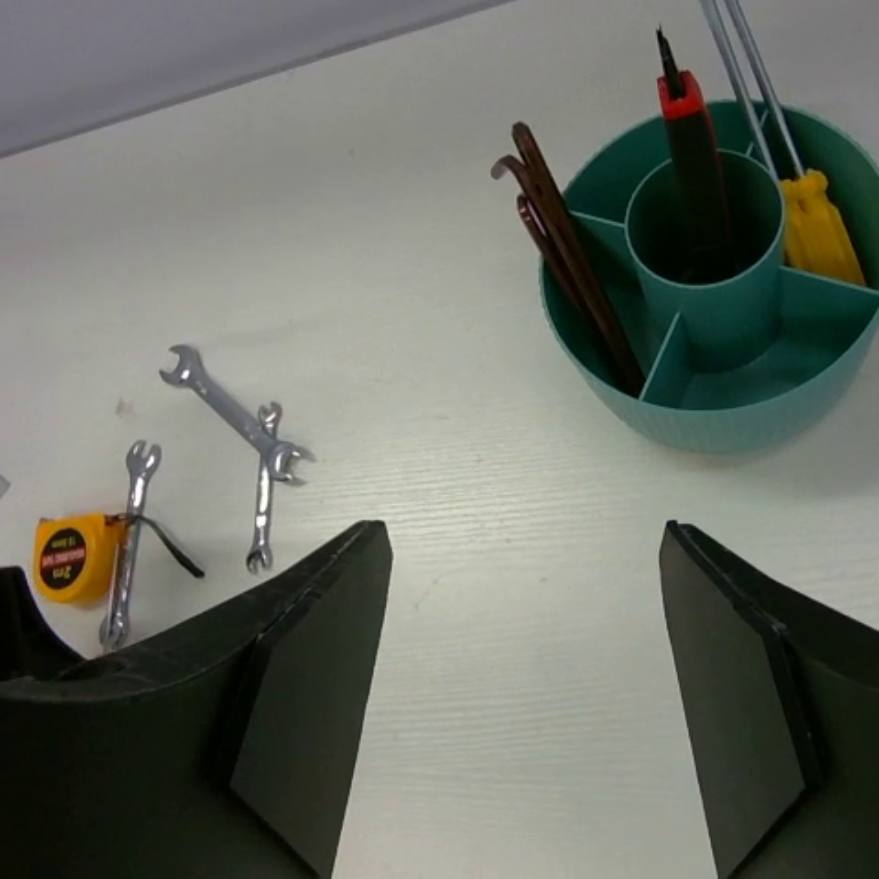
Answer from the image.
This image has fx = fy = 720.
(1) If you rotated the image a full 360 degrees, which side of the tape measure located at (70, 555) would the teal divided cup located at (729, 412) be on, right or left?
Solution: right
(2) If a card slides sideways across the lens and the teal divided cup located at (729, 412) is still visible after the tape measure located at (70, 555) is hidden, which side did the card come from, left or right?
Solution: left
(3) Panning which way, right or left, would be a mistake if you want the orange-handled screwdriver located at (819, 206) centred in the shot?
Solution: left
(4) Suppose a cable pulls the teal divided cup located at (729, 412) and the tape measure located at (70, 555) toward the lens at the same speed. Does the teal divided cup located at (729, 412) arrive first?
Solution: yes
